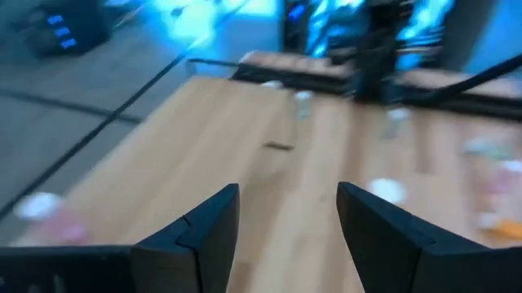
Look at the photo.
| sideways offset of the white cap at pixel 38,206 from fingertips | 21 centimeters left |
| gripper advance to level with the white cap at pixel 38,206 | 11 centimeters |
